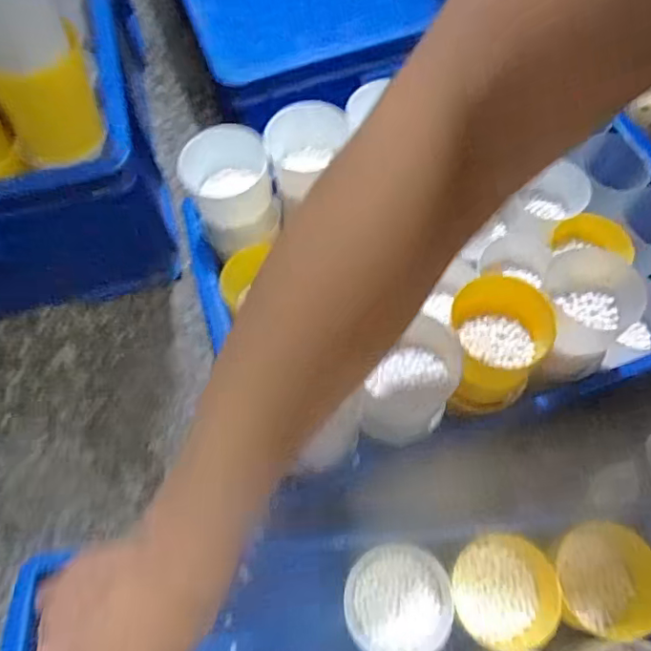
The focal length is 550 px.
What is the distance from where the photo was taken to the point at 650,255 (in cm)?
42.9

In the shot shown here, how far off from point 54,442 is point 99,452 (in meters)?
0.039

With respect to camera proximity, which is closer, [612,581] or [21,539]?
[612,581]

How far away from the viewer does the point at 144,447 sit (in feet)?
1.611

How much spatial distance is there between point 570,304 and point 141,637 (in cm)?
32.3

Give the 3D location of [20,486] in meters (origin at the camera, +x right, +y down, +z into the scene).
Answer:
(-0.254, 0.134, 0.474)

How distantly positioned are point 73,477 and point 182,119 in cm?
42.0

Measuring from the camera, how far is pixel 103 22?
50.6 cm

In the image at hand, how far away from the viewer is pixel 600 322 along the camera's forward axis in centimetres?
36.8

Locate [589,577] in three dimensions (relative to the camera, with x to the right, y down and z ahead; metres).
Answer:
(0.175, 0.166, 0.358)

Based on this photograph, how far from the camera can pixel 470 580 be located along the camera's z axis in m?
0.364

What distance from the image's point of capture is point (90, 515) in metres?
0.469

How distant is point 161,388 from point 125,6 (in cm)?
50.9

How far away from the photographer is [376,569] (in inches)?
14.76

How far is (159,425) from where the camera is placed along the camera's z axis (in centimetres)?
50.0

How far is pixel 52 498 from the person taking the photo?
1.550ft

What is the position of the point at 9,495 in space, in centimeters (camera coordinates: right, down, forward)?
(-26.1, 14.1, 47.1)

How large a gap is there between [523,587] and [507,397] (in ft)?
0.400

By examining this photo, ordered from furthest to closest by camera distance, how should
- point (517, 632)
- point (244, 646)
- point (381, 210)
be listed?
point (244, 646) > point (517, 632) > point (381, 210)

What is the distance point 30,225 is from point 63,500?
226mm

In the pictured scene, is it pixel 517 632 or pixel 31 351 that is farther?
pixel 31 351

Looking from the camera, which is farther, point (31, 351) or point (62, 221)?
point (31, 351)

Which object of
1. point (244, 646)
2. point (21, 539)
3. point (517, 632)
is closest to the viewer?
point (517, 632)
